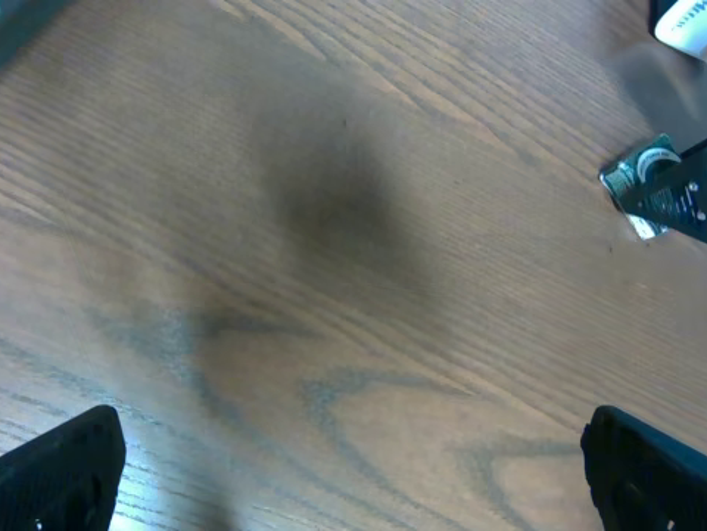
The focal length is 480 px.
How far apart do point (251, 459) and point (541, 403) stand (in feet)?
0.625

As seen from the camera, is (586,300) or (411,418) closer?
(411,418)

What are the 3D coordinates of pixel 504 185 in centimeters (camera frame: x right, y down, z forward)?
(11.0, -5.9, 35.1)

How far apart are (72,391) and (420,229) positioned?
0.223 m

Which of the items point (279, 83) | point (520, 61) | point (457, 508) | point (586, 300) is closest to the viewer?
point (457, 508)

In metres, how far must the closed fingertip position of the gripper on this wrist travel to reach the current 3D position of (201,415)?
0.186

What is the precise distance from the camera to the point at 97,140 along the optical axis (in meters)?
0.274

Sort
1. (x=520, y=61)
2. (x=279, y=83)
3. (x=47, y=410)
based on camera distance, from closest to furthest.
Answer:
1. (x=47, y=410)
2. (x=279, y=83)
3. (x=520, y=61)

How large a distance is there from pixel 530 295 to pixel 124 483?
0.273 m

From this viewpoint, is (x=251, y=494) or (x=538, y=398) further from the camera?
(x=538, y=398)

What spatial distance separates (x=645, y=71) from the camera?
426 mm

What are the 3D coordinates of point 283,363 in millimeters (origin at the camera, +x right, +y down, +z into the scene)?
(-40, 56, 275)

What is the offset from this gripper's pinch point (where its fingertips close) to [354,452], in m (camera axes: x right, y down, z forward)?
(0.002, 0.074, 0.181)

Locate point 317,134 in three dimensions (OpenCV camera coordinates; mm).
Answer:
(-24, -86, 316)

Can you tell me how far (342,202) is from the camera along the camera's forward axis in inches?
12.20

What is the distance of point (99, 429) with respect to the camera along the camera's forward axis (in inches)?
3.50

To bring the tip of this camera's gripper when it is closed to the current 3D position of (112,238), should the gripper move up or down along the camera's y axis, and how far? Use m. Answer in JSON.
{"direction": "up", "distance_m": 0.049}

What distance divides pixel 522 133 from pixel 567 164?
4.4cm

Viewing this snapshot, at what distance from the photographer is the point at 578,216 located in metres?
0.364

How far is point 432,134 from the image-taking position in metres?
0.342

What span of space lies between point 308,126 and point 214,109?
60 millimetres

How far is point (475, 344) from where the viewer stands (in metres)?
0.314

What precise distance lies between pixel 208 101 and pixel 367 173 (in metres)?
0.111

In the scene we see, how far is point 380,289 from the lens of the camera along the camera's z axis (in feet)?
0.996

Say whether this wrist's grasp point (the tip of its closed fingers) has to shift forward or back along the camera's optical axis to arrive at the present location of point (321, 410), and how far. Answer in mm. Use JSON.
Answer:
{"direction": "forward", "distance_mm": 180}

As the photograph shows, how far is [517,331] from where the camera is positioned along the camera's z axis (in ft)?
1.069

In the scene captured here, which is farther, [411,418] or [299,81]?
[299,81]
